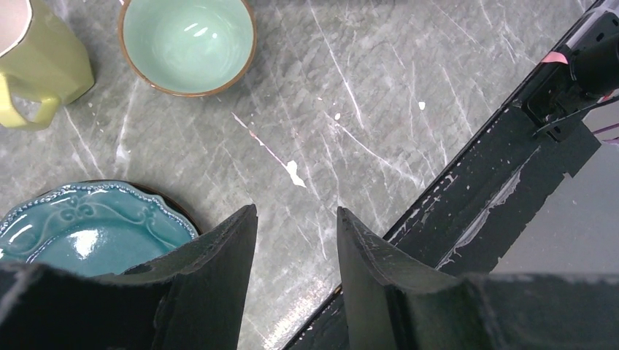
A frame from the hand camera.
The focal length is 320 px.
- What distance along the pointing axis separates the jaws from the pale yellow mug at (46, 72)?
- 0.142 m
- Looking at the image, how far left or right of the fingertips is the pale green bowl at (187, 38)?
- 0.119 m left
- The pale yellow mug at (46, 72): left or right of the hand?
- Left
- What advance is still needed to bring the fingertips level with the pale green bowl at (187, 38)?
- 0.229 m
